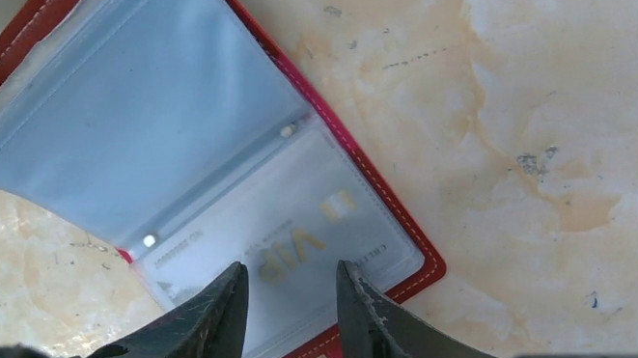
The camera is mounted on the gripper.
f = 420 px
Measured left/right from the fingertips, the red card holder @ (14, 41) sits 82 mm left.
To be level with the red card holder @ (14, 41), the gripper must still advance 38 mm.
